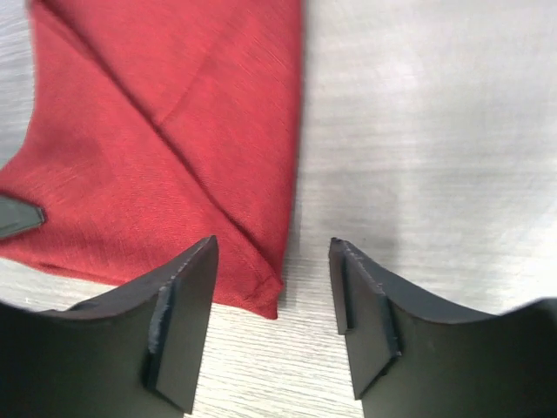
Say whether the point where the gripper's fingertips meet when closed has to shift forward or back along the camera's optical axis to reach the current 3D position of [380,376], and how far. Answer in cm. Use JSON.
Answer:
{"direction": "back", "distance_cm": 6.6}

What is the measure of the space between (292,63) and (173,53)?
3.73 inches

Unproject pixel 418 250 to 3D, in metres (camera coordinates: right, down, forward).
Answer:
(0.073, 0.022, 0.179)

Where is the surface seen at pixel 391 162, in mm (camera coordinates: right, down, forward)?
(61, -25, 186)

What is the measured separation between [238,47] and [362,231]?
14.4 centimetres

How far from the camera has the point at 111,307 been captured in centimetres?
7.2

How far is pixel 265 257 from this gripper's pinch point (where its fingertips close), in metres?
0.05

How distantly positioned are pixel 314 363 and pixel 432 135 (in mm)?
143

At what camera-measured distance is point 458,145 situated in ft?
0.57

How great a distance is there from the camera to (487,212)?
16.9 cm

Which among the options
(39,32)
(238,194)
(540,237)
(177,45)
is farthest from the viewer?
(39,32)

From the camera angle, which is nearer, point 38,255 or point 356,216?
point 356,216

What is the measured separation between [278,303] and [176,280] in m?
0.12

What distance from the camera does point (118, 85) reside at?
0.853 ft

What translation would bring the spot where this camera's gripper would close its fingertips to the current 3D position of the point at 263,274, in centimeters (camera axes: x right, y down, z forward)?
(-0.7, 2.1, 4.9)

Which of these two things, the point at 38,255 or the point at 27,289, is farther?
the point at 27,289

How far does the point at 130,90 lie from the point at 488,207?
0.25 m

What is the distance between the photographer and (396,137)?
0.19m

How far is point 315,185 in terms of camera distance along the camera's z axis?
0.661 ft

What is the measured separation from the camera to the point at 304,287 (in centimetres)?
20.1

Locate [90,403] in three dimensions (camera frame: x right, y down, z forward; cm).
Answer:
(-3.3, 3.4, 5.9)

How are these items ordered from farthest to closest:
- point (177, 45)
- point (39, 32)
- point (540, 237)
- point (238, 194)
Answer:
point (39, 32)
point (177, 45)
point (238, 194)
point (540, 237)

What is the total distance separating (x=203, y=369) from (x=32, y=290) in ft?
0.58

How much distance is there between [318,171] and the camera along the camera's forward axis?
20.1cm

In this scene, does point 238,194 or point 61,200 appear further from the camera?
point 61,200

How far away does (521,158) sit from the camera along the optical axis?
6.47 inches

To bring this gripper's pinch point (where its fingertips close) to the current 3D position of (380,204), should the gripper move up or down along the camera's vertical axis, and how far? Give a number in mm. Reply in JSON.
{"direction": "up", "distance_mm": 20}
